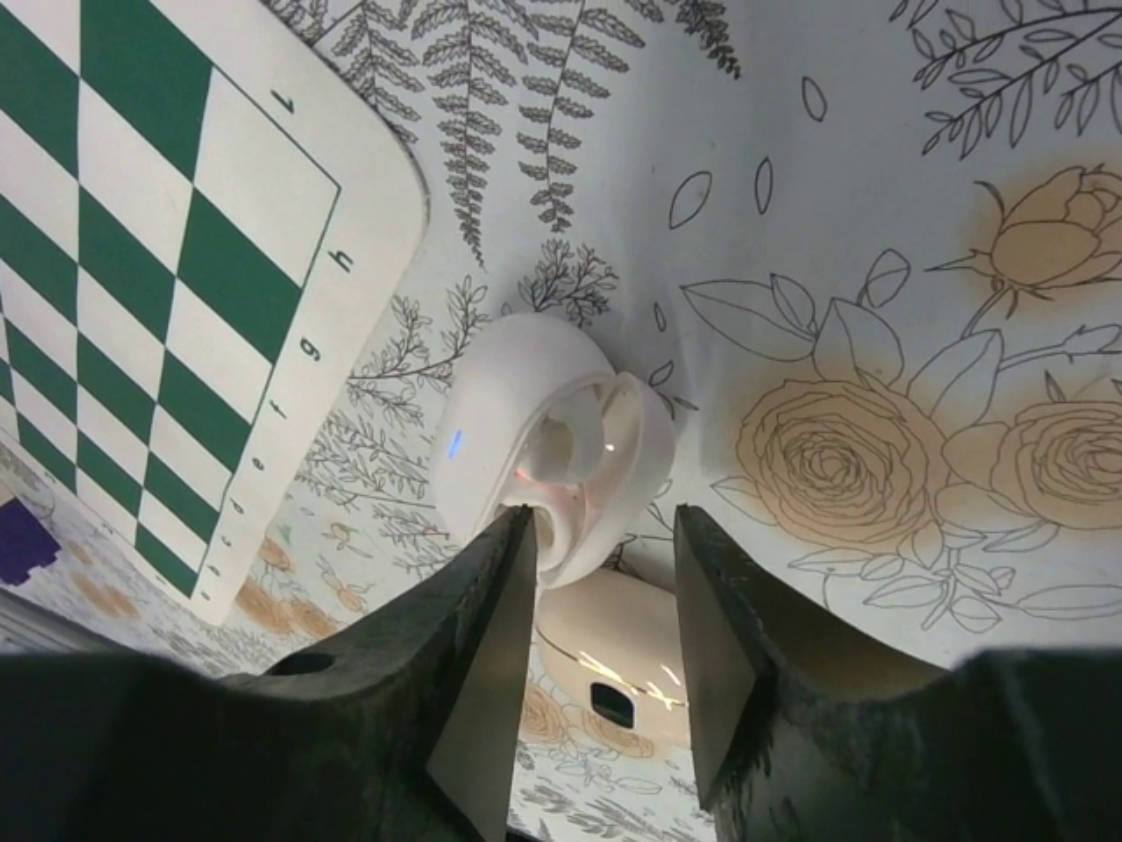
Check whether the width of the smooth white earbud at (565,442) is under 1 inch. Format: JSON

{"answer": true}

Next: overall length of the smooth white earbud at (565,442). Give it in inches. Format: JSON

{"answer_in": 0.8}

In this picture, how far from the camera is the smooth white earbud at (565,442) in inches? Format: JSON

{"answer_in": 5.7}

